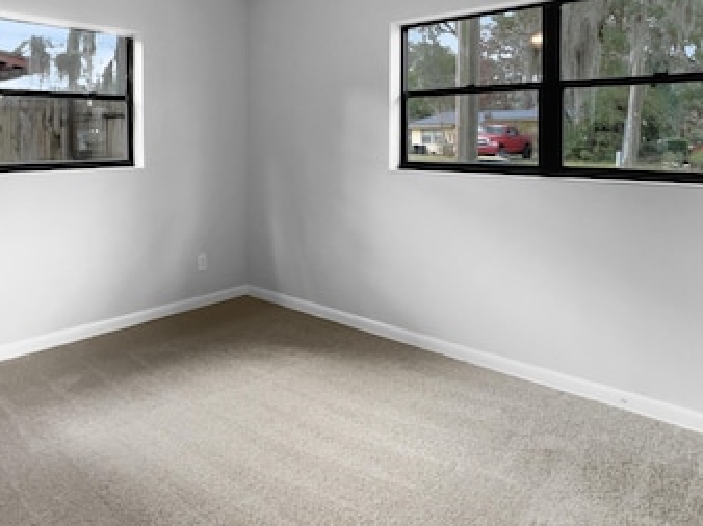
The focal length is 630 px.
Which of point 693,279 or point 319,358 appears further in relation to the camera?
point 319,358

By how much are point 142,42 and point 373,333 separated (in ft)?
8.29

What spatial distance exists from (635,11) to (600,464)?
6.93ft

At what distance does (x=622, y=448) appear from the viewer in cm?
302

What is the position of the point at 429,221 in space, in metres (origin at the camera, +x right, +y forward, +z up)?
(0.46, 3.99, 0.27)

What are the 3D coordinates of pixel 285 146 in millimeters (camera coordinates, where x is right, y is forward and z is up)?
(-507, 4643, 884)

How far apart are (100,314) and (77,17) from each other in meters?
1.94

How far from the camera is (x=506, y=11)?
3.59 metres

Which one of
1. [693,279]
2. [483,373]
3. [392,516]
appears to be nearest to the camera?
[392,516]

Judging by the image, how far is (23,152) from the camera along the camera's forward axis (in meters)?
3.58

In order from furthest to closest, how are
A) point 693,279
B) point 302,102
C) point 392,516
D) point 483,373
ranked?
point 302,102, point 483,373, point 693,279, point 392,516

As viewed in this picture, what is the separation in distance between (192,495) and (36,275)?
1987mm

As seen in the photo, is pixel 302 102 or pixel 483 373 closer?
pixel 483 373

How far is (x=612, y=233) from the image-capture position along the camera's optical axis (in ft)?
10.9

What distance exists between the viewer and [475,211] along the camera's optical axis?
149 inches

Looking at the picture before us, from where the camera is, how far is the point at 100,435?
9.10 feet

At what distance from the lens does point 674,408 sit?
3289 mm

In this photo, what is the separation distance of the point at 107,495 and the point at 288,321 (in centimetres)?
228

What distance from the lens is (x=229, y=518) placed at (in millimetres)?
2292

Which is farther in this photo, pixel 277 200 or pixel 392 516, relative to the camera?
pixel 277 200

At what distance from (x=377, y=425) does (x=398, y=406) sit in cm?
24

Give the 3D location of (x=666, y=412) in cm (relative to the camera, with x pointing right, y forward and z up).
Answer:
(144, 331, -67)

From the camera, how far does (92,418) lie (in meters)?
2.92
